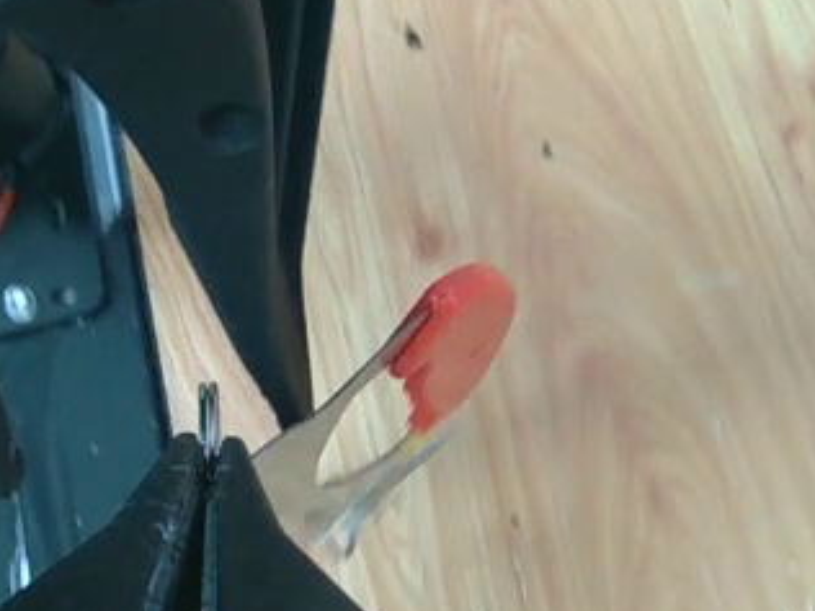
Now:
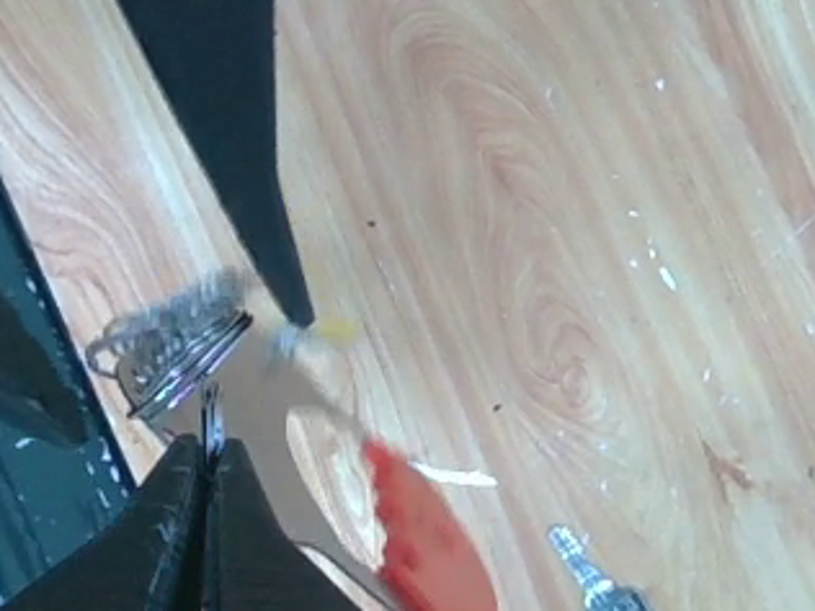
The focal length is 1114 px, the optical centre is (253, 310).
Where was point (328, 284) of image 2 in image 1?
[460, 574]
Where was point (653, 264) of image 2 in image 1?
out of view
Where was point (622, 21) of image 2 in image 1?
[804, 372]
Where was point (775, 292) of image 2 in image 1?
out of view
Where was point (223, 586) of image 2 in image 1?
on the gripper
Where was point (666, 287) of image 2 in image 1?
out of view
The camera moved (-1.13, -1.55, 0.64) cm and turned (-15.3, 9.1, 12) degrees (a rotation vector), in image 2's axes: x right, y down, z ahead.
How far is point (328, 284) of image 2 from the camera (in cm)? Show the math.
In image 1: (460, 574)
Lens distortion: small
Corrected for the turn = (460, 574) rotated by (15.3, -9.1, -12) degrees = (296, 243)
Shift in y = 243 − 284 = -41 px
Pixels from centre = 243 − 310 = -67 px
Depth = (focal length × move down − pixels from centre × move ahead) ÷ shift = (1114 × (-1.55) − (-67) × 0.64) ÷ (-41) = (-1726.7 − (-42.88)) ÷ (-41) = -1683.82 ÷ (-41) = 41.1 cm
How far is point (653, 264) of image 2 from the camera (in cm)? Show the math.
In image 1: out of view, so can't triangulate
Estimated depth ≈ 40.4 cm
